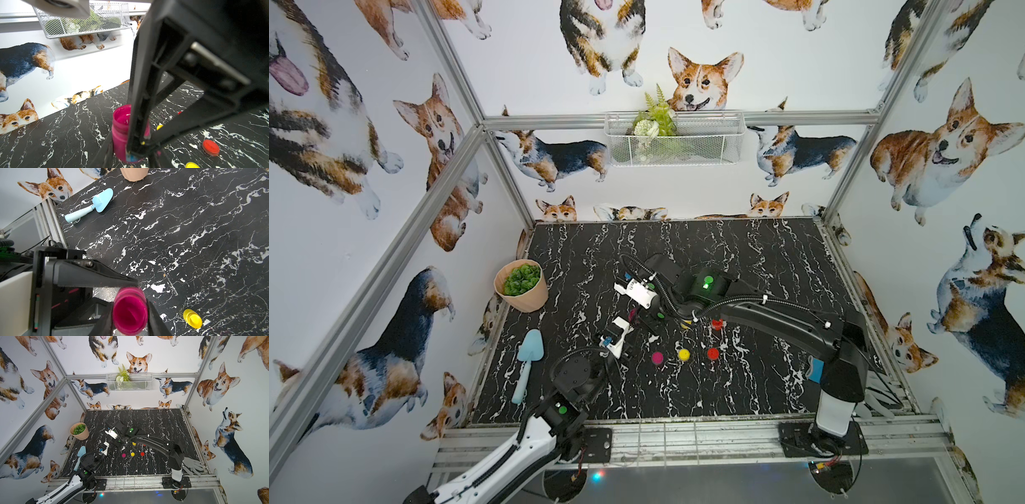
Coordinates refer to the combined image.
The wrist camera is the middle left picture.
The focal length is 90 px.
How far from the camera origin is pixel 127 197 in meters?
0.353

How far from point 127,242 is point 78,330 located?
258 millimetres

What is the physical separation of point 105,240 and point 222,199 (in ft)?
1.321

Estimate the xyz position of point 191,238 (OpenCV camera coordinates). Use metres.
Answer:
(0.190, -0.042, 0.292)

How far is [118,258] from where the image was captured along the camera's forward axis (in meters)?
0.318

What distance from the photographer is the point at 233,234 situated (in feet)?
0.910

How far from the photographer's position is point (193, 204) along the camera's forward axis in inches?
12.17

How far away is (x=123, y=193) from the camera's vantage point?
1.178 feet

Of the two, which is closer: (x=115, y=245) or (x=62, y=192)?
(x=115, y=245)

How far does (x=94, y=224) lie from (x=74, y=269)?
301 millimetres

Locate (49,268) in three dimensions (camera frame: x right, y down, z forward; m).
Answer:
(-0.076, 0.013, 0.088)

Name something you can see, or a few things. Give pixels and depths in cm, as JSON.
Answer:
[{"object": "open jar", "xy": [129, 313], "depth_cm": 8.6}]

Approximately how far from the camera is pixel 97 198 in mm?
357

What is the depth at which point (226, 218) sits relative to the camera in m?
0.288

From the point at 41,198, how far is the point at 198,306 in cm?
68.1

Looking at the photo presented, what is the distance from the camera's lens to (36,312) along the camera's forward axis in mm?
89

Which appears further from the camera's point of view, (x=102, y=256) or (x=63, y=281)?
(x=102, y=256)

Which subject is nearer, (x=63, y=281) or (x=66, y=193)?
(x=63, y=281)
